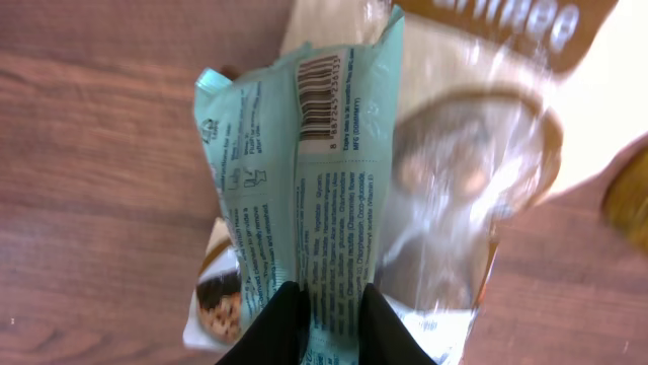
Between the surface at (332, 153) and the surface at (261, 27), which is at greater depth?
The surface at (261, 27)
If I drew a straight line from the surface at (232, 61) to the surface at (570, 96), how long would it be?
148 mm
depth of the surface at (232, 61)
146 mm
